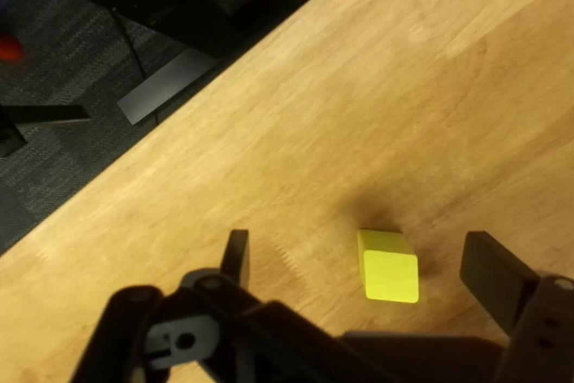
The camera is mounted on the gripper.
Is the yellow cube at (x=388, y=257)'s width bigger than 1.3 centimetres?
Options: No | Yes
Yes
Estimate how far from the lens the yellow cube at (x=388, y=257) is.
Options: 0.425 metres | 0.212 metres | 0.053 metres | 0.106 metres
0.212 metres
